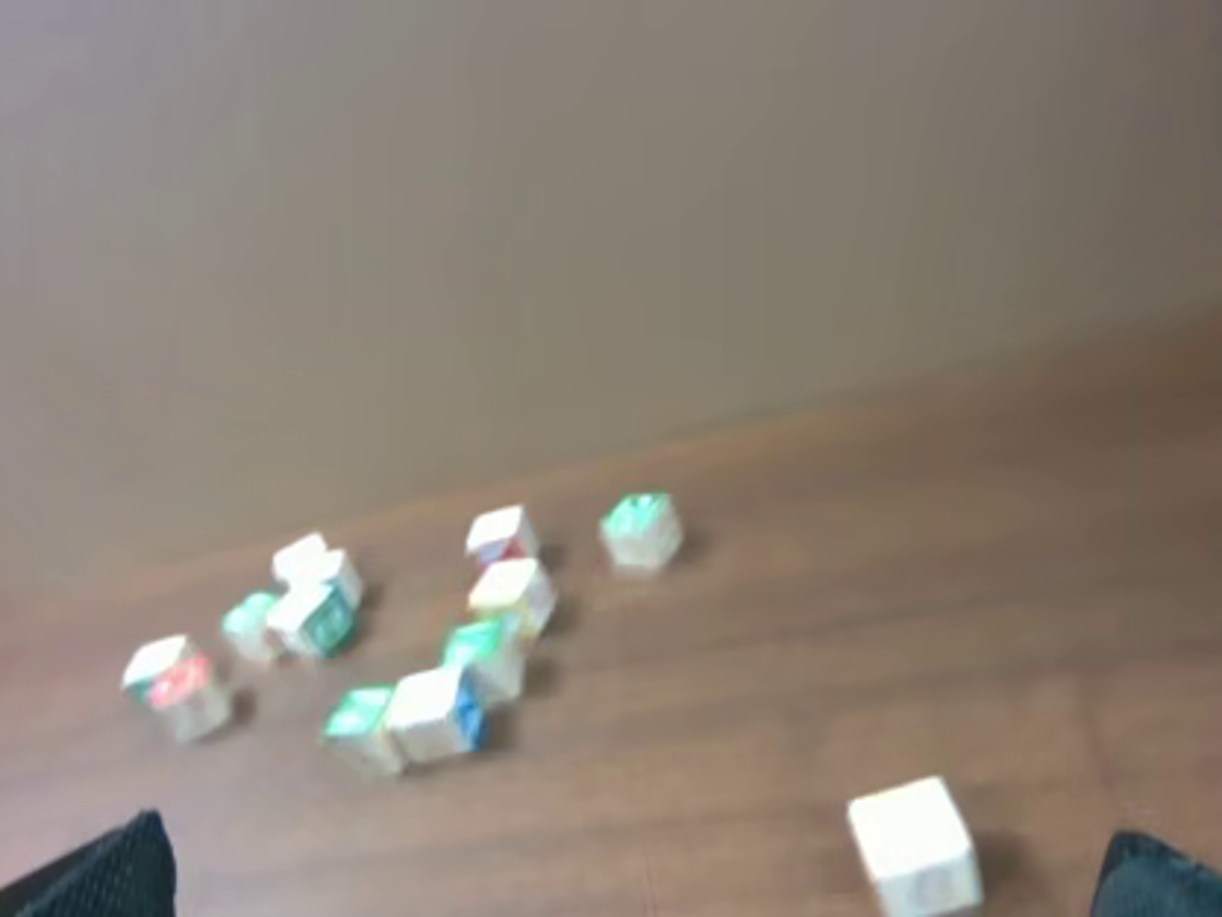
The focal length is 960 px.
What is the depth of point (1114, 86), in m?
0.511
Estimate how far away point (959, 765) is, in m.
0.345
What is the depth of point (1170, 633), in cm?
36.6
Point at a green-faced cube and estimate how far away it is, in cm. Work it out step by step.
Location: (638, 530)
Endpoints: (630, 499), (654, 571)
Span in pixels = sqrt((654 - 630)**2 + (571 - 499)**2) = 76 px
Real span ~ 4.1 cm
Depth = focal length * real span / span in pixels = 960 * 4.1 / 76 = 51.8 cm
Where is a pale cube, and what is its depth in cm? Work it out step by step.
Location: (909, 824)
Endpoints: (897, 789), (938, 914)
Span in pixels = sqrt((938 - 897)**2 + (914 - 789)**2) = 132 px
Real span ~ 3.9 cm
Depth = focal length * real span / span in pixels = 960 * 3.9 / 132 = 28.4 cm
